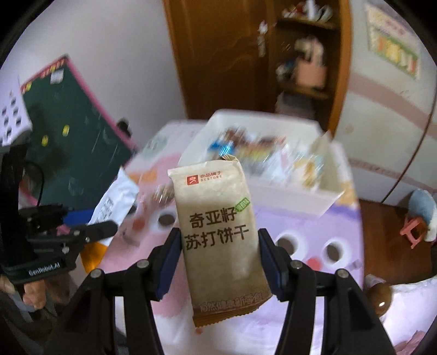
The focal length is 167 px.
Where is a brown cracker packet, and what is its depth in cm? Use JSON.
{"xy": [218, 232], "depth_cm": 10.9}
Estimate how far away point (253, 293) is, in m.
0.092
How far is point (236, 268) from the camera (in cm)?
9.9
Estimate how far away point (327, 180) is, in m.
0.303
